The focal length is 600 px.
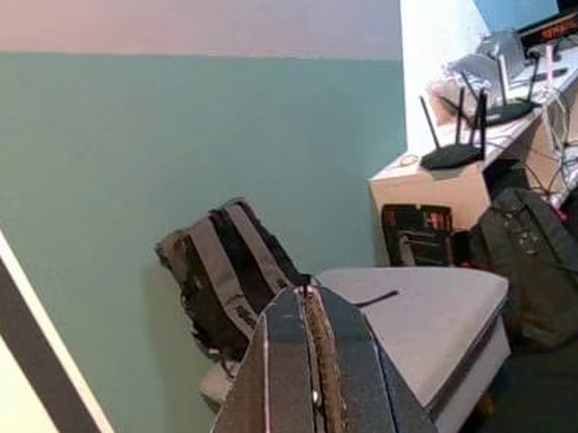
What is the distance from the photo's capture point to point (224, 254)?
49.95 inches

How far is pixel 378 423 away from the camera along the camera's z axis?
0.243 feet

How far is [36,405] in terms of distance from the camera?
42.81 inches

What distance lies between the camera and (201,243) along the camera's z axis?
1.245 m

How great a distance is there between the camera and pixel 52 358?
1114mm

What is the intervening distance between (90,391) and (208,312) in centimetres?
28.5

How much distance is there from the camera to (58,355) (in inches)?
44.22

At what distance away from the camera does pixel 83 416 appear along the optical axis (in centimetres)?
115.2

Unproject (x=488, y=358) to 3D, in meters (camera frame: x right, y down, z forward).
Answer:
(0.413, 0.296, 1.255)

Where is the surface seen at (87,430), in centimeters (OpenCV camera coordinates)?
(-40.1, 42.7, 115.6)

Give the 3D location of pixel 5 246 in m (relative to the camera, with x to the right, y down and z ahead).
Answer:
(-0.521, 0.055, 1.064)

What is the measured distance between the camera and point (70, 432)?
113.2 centimetres

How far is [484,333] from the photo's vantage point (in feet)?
3.955
